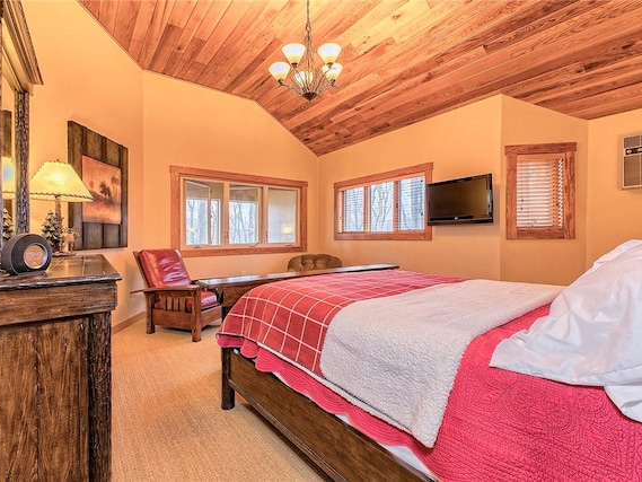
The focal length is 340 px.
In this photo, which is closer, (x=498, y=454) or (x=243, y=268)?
(x=498, y=454)

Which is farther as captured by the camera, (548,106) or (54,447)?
(548,106)

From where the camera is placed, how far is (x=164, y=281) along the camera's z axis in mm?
4050

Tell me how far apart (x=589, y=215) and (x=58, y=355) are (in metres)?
5.35

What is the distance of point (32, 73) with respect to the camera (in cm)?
187

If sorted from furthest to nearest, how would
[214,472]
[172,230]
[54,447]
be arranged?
1. [172,230]
2. [214,472]
3. [54,447]

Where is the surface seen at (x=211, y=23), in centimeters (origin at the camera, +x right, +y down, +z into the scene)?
(-117, -231, 352)

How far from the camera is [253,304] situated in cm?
196

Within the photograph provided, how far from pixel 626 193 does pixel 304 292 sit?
442cm

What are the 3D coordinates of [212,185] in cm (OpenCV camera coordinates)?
(-177, -90, 539)

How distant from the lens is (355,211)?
19.5 feet

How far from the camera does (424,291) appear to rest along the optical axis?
185cm

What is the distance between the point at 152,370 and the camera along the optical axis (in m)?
2.77

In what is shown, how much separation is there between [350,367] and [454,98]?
3897 mm

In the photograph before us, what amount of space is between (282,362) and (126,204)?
11.6 ft

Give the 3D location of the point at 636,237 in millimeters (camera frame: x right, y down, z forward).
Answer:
(3687, -40, 4084)

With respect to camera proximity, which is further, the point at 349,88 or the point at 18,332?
the point at 349,88

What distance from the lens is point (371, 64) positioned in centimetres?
398

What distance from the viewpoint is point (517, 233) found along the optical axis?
405cm

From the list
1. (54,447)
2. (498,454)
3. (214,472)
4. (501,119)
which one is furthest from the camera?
(501,119)

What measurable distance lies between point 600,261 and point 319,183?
18.4 feet

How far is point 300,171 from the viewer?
6306 millimetres

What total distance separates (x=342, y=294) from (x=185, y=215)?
409cm
